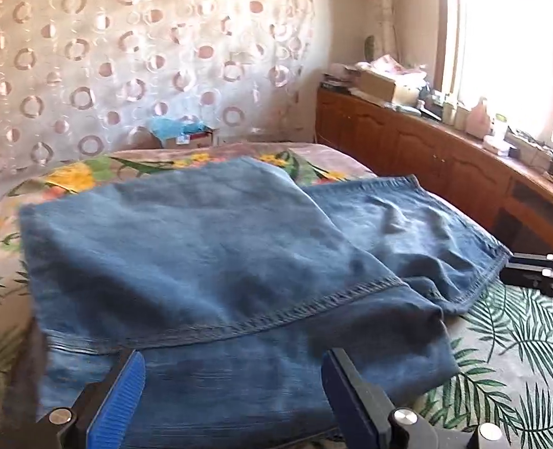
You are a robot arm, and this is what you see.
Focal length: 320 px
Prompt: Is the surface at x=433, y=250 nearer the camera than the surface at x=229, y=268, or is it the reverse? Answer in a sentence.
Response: In this photo, of the surface at x=433, y=250 and the surface at x=229, y=268, the one closer to the camera is the surface at x=229, y=268.

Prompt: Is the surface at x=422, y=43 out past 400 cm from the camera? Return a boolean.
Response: false

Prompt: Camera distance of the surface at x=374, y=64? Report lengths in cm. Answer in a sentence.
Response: As far as I can tell, the surface at x=374, y=64 is 172.1 cm from the camera.

